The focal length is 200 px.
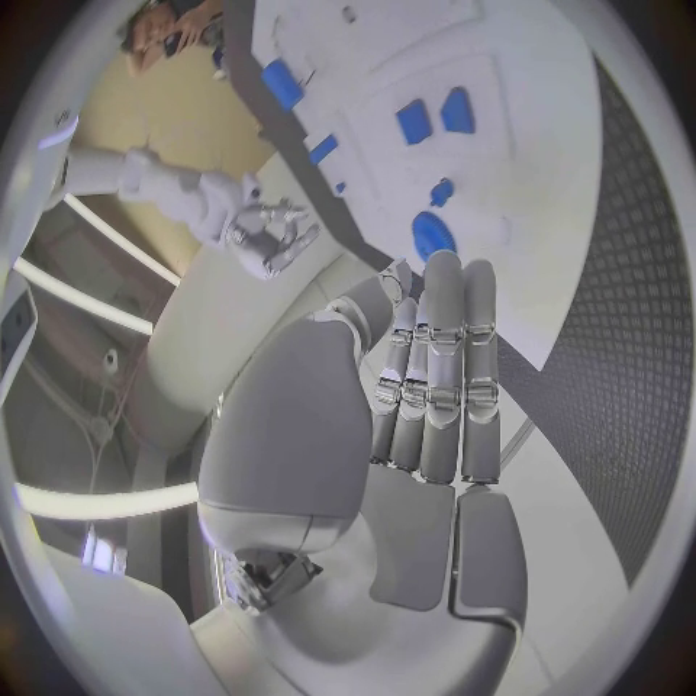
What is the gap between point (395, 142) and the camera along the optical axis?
142 mm

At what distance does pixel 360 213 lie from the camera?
33.1 cm

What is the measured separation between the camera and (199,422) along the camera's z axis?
132.2cm

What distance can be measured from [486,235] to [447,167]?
0.181 ft

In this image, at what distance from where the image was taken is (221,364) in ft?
4.140

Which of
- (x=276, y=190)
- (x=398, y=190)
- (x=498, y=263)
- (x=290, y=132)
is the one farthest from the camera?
(x=276, y=190)

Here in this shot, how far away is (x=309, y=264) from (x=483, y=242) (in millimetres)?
1345

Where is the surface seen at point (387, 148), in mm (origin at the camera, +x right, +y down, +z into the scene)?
(37, -161, 157)

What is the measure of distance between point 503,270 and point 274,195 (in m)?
1.303

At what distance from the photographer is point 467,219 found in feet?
0.459

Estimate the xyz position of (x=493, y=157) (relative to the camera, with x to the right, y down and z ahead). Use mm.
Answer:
(88, -95, 81)

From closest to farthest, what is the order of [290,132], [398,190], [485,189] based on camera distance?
[485,189] < [398,190] < [290,132]

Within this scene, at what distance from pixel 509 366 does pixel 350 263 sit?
1.534 m

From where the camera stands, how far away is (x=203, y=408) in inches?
51.28

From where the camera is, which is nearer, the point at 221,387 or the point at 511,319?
the point at 511,319

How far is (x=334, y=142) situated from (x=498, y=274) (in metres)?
0.226

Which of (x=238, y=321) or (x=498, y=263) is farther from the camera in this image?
(x=238, y=321)

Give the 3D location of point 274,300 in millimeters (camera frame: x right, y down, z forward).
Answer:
(-541, -277, 1323)

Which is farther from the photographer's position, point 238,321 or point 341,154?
point 238,321

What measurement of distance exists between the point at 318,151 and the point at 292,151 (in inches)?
13.63

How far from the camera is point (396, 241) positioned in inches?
11.48

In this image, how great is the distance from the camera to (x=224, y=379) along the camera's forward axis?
1327 millimetres

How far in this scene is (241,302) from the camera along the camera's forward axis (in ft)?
3.842
